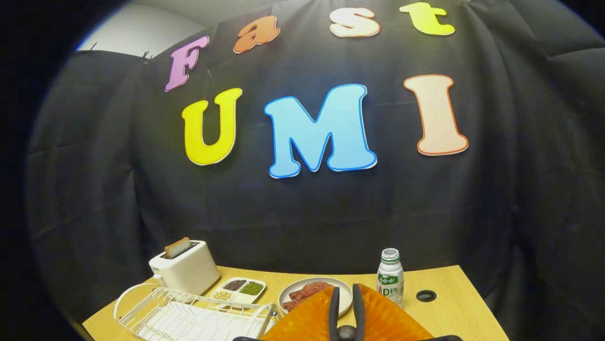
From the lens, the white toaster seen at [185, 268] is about 0.539 meters away.
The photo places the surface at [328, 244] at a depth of 0.661 meters.
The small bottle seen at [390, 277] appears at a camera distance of 0.358 meters.
